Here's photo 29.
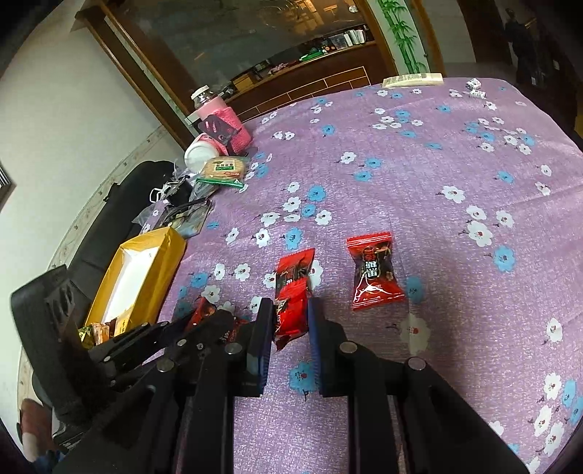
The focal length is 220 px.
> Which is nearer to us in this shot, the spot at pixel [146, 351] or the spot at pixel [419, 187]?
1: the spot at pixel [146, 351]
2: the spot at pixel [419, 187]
1: the spot at pixel [146, 351]
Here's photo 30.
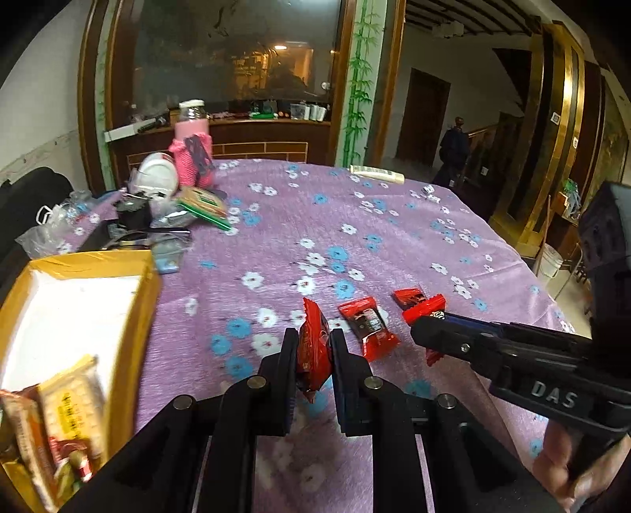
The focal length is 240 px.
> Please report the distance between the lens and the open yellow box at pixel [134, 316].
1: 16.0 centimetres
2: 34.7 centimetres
1: 16.0 centimetres
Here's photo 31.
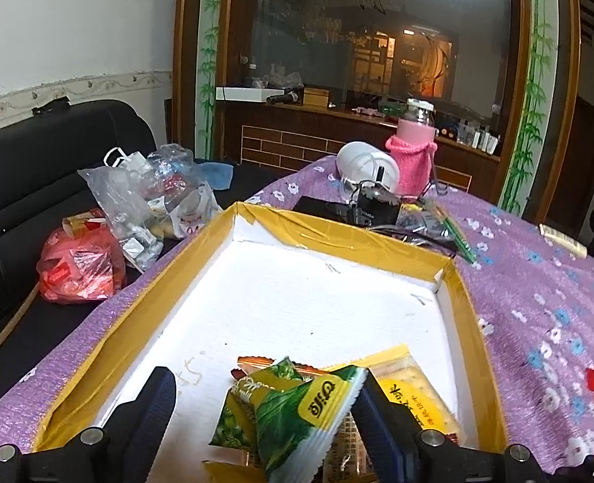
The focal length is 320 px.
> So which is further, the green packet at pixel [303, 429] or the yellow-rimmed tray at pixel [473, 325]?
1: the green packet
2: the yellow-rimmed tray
2: the yellow-rimmed tray
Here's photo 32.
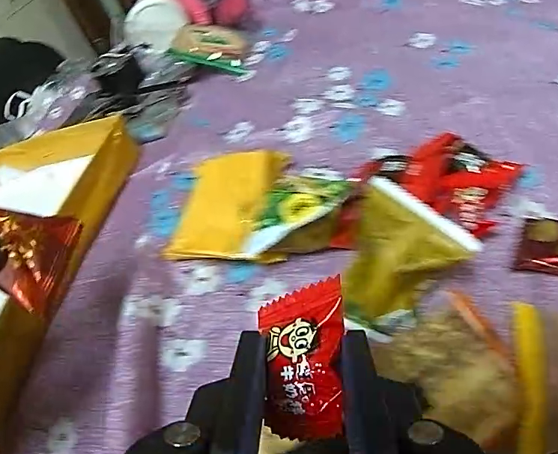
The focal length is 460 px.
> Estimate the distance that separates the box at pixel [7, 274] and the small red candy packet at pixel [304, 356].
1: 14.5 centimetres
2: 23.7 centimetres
1: 14.5 centimetres
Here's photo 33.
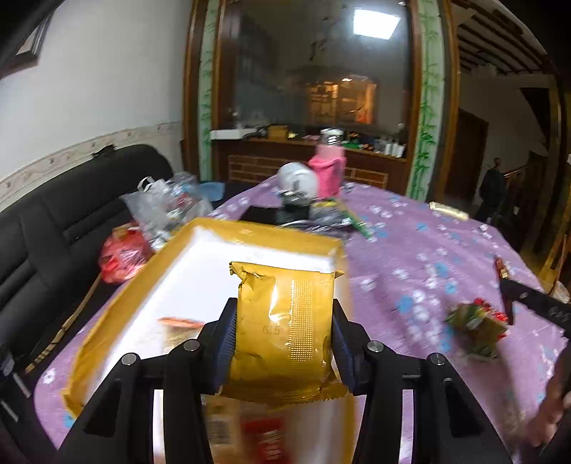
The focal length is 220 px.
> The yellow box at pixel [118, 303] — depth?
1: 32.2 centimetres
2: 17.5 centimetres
2: 17.5 centimetres
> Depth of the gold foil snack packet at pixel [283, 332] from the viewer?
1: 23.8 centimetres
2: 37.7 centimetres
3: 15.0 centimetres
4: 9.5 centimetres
4: 9.5 centimetres
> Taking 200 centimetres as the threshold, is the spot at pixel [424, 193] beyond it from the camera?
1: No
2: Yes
1: No
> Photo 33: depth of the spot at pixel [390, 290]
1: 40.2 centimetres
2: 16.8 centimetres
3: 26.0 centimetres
3: 26.0 centimetres
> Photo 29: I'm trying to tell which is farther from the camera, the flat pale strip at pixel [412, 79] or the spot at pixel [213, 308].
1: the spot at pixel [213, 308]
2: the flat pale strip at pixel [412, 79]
2: the flat pale strip at pixel [412, 79]
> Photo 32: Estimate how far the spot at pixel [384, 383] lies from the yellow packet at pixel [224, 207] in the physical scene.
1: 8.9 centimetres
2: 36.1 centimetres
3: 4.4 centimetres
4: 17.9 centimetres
4: 17.9 centimetres
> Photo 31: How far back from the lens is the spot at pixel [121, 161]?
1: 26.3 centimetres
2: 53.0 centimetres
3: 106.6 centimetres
3: 106.6 centimetres
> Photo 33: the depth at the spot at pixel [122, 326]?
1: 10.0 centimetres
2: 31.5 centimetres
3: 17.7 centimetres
3: 17.7 centimetres
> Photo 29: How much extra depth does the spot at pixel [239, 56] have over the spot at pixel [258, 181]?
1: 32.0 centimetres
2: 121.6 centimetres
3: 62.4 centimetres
3: 62.4 centimetres
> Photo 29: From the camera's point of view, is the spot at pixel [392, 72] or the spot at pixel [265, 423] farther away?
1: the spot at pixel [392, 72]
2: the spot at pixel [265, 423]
1: the spot at pixel [392, 72]
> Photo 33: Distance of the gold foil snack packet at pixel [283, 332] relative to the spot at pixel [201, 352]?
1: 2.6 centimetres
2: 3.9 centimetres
2: 3.9 centimetres
